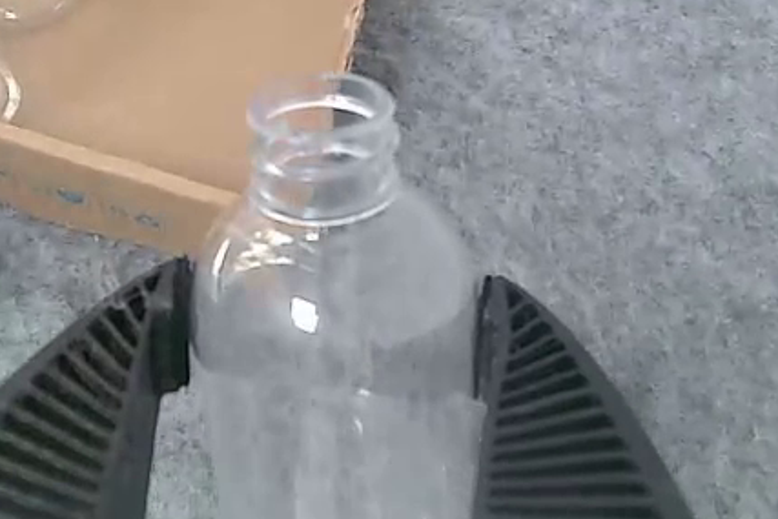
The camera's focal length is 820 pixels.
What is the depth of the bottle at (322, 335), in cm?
12.7
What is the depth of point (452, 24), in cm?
34.0
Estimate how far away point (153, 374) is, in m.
0.118
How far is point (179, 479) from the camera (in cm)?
24.1
